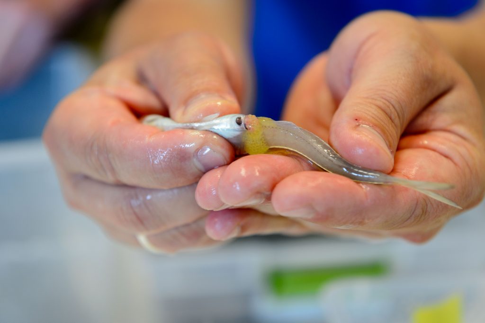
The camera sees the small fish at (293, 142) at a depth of 22.4 cm.
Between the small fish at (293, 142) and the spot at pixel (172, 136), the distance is 4.1 cm.
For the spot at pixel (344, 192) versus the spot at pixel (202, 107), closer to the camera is the spot at pixel (344, 192).
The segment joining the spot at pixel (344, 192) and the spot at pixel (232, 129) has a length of 5.1 cm.
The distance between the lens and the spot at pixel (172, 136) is 22.1 cm.
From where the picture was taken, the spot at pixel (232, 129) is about 22.8 cm away.
